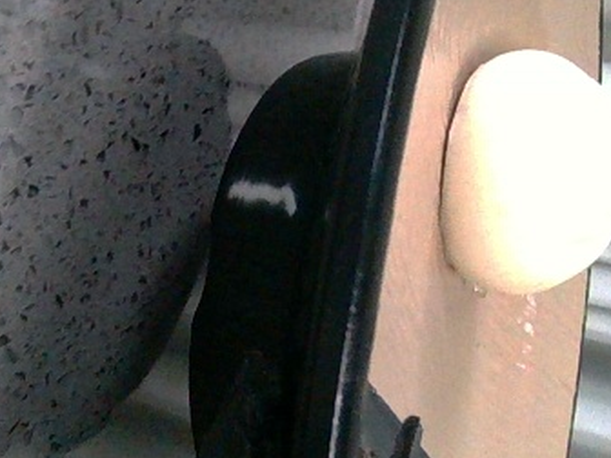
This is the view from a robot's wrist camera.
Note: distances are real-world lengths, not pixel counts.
(1) How far is point x=551, y=431 located from point x=220, y=44?
Solution: 188mm
(2) What's the z-distance of point x=220, y=44 from the camera?
Solution: 152mm
(3) Let me know the depth of point x=597, y=451.
Solution: 596mm
(4) From this vantage point, how far off is point x=253, y=77?
Solution: 173mm
(5) What distance is point x=139, y=82 from the camera at?
Solution: 124mm
(6) For the log: distance between point x=597, y=451 and point x=373, y=248?
Solution: 598mm
